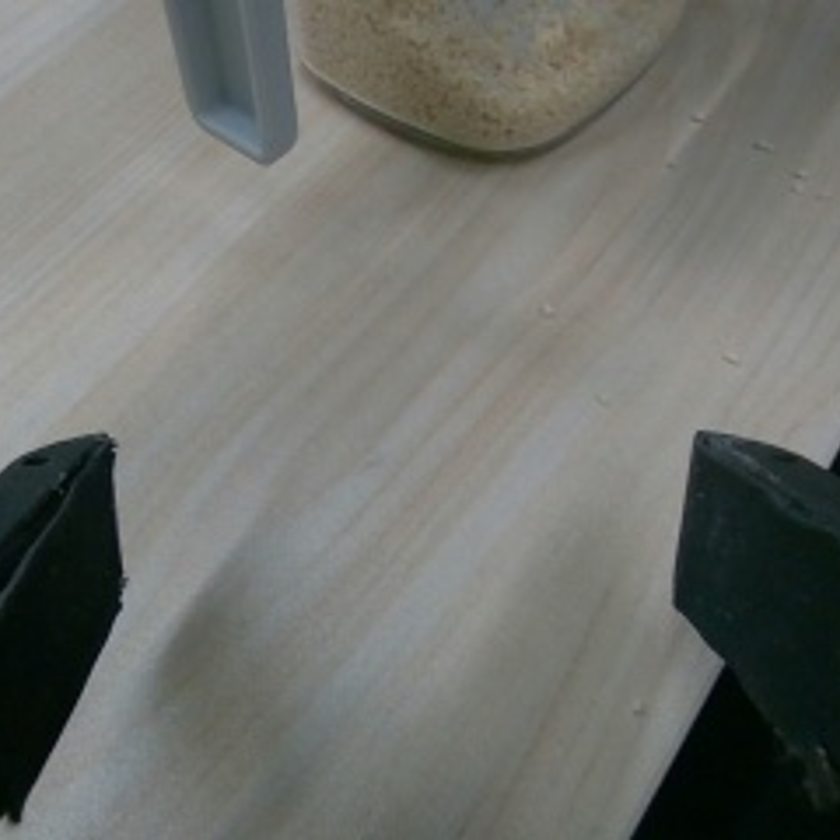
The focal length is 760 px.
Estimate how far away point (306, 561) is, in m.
0.119
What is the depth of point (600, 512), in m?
0.118
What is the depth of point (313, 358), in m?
0.137
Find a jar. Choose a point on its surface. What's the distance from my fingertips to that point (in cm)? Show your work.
Where the fingertips would meet: pixel (404, 471), depth ≈ 11.4 cm
Jar: pixel (481, 75), depth ≈ 14.0 cm
Forward = object depth - fingertip depth = 14.0 - 11.4 = 2.6 cm
Right of the fingertips ≈ 1.7 cm
Down from the fingertips ≈ -7.1 cm
Straight-line distance = √(forward² + right² + down²) = √(2.6² + 1.7² + (-7.1)²) = 7.7 cm
